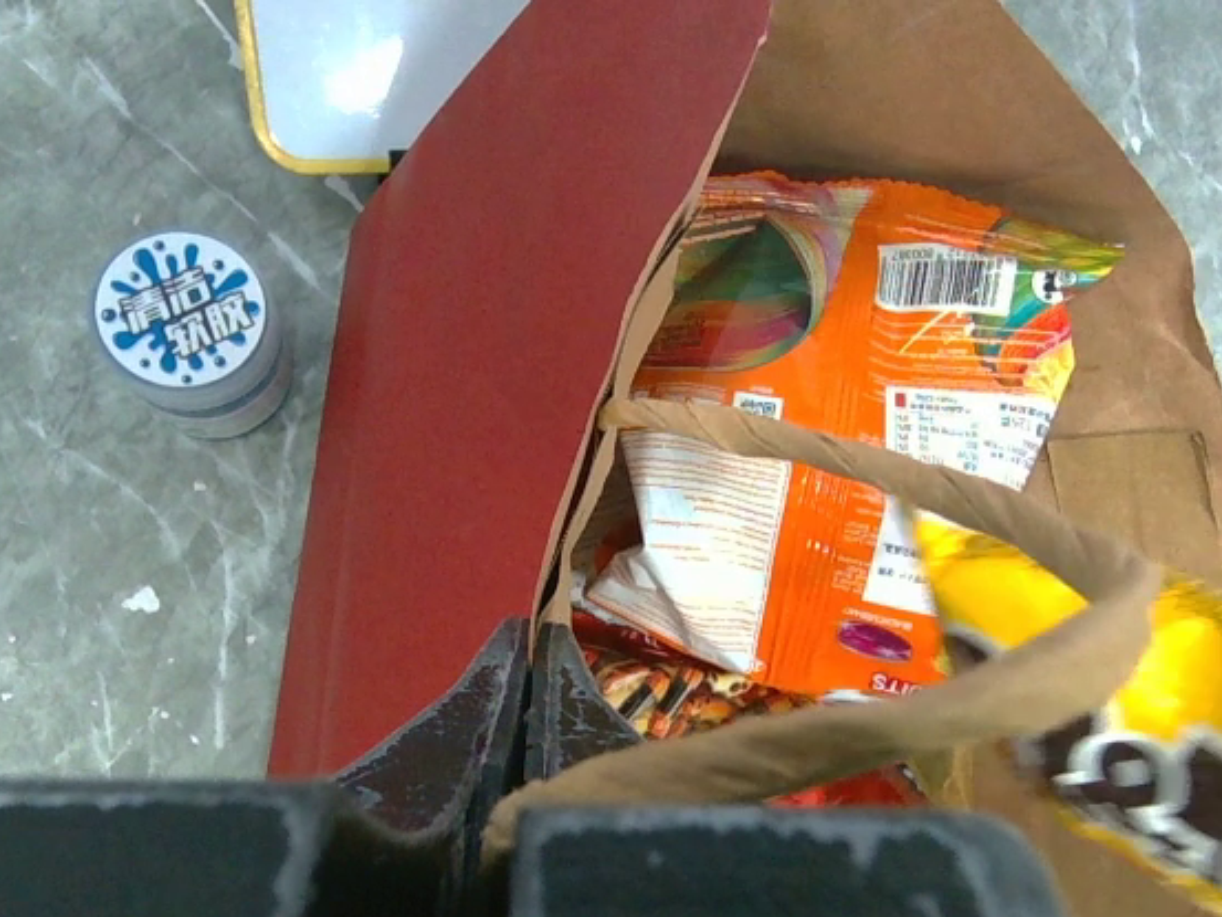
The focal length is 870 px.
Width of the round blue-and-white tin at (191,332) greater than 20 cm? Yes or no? No.
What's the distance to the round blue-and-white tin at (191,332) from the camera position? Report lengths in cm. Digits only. 31.2
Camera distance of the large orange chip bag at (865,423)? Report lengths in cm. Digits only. 21.8
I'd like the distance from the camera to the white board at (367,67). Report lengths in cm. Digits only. 35.9
